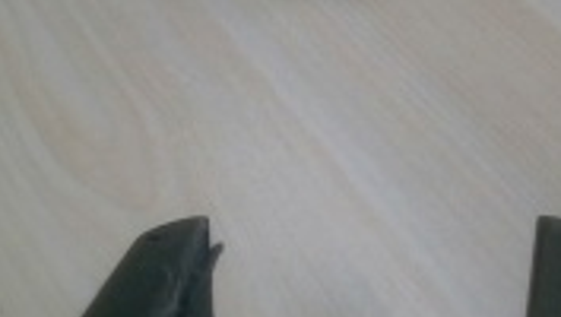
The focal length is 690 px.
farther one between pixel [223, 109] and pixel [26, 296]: pixel [223, 109]
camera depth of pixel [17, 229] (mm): 174
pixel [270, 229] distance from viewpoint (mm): 168
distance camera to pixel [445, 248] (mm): 161
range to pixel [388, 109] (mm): 187
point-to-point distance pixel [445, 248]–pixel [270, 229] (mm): 42
